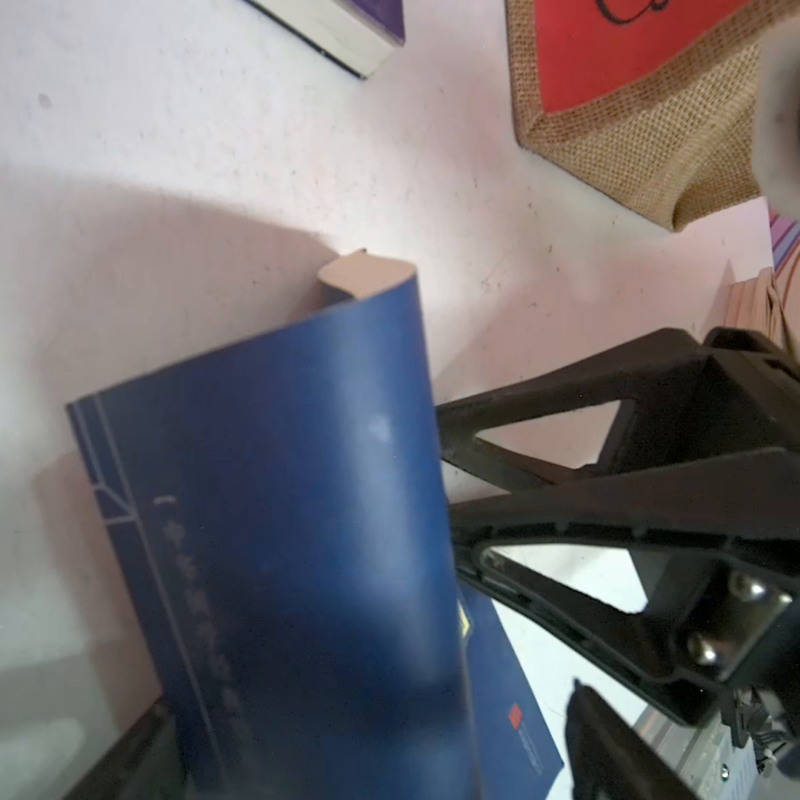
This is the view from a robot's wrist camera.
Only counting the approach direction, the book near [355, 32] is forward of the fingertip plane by 0.09 m.
